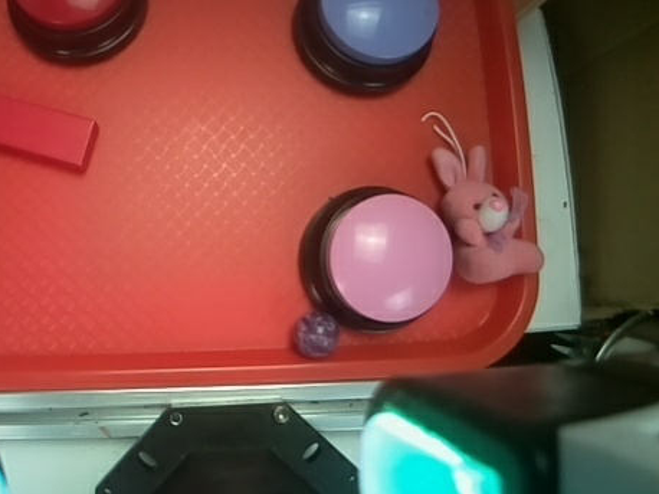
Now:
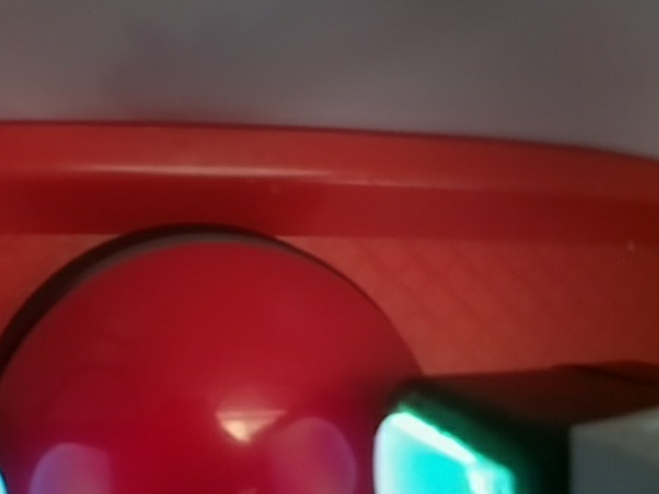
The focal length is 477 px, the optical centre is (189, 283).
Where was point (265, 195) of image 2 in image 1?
out of view
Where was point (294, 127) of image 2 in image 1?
out of view
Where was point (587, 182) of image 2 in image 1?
out of view
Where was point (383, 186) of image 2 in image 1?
out of view
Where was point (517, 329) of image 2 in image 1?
out of view
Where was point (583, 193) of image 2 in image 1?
out of view
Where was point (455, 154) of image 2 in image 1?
out of view
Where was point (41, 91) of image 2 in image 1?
out of view
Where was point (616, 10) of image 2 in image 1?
out of view
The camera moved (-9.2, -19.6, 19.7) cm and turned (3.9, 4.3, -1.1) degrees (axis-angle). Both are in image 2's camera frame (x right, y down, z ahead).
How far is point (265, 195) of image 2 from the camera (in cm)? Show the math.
In image 1: out of view, so can't triangulate
Estimated depth ≈ 10.5 cm
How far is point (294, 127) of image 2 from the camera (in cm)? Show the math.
In image 1: out of view, so can't triangulate
Estimated depth ≈ 10.4 cm
